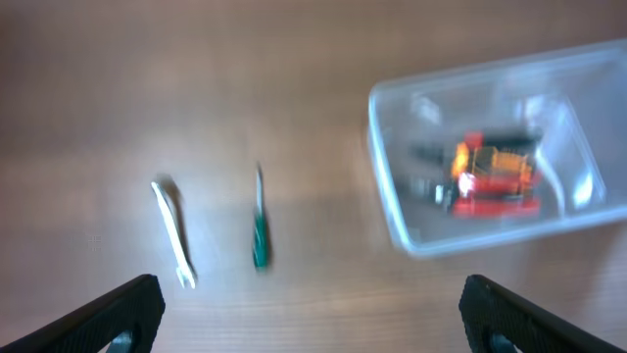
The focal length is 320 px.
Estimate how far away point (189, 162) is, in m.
0.436
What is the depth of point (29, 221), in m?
0.422
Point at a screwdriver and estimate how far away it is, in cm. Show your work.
Location: (262, 241)
Endpoints: (261, 169), (261, 269)
Span in the image = 269 - 169 = 100 px
Physical span ≈ 13.0 cm
Distance = focal length * physical span / span in the image = 320 * 13.0 / 100 = 41.6 cm
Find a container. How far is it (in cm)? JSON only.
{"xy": [554, 92], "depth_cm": 44.4}
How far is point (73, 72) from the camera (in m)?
0.474
